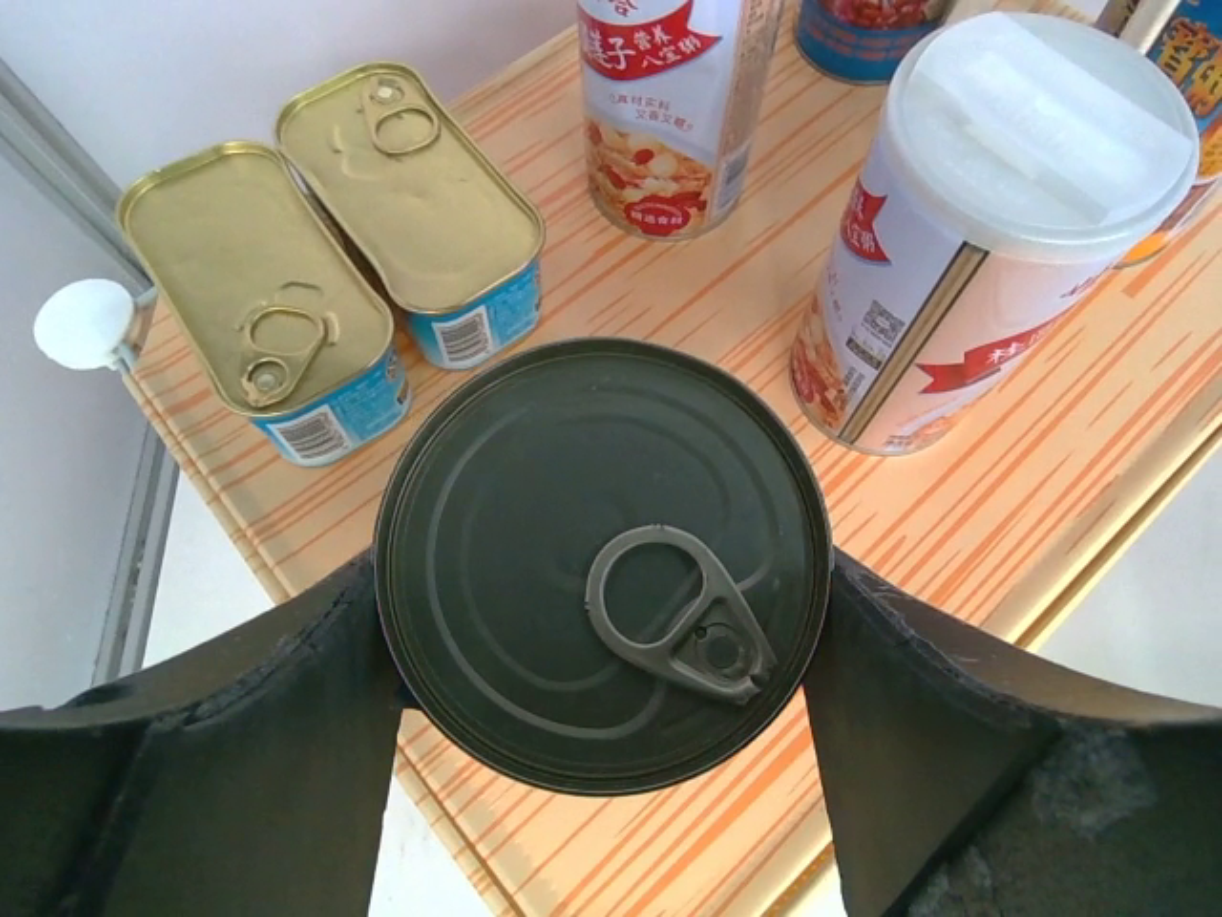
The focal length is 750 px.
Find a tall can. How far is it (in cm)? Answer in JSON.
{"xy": [1033, 151], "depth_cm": 15.6}
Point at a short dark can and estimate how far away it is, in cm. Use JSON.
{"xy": [854, 39], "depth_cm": 30.5}
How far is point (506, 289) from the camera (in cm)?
23.9
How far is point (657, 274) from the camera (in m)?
0.289
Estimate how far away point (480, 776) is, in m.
0.218
